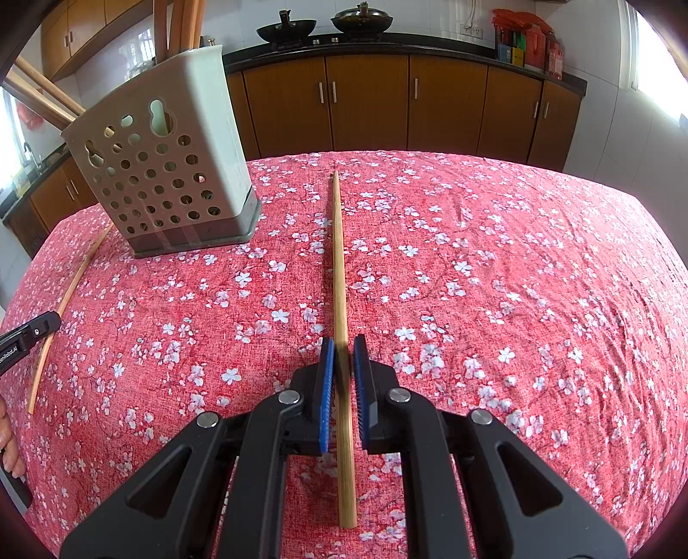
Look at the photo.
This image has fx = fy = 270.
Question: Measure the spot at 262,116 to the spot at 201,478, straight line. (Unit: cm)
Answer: 136.4

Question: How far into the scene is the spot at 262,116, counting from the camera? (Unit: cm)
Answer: 106.2

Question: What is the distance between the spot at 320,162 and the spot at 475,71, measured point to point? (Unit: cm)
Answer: 125.8

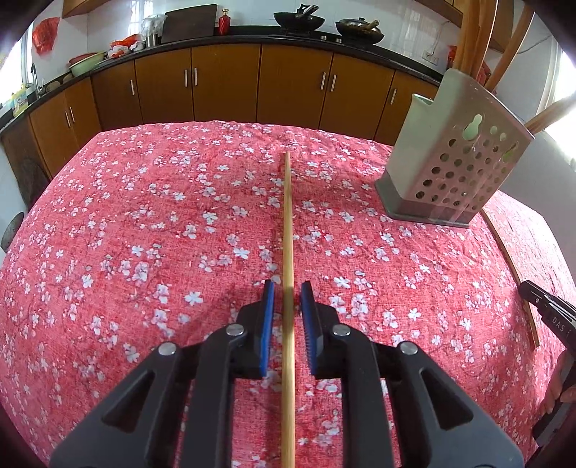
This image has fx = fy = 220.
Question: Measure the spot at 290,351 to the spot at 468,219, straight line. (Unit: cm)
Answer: 24.1

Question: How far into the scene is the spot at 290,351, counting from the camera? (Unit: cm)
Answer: 10.7

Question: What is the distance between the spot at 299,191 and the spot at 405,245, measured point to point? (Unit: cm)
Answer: 10.4

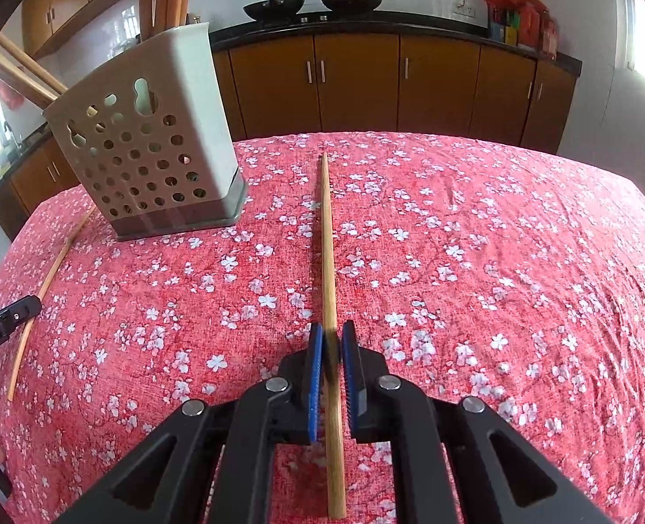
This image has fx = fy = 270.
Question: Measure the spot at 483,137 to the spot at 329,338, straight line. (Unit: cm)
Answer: 159.5

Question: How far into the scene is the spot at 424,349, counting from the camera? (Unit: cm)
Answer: 12.2

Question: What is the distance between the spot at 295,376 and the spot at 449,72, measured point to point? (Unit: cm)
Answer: 142.3

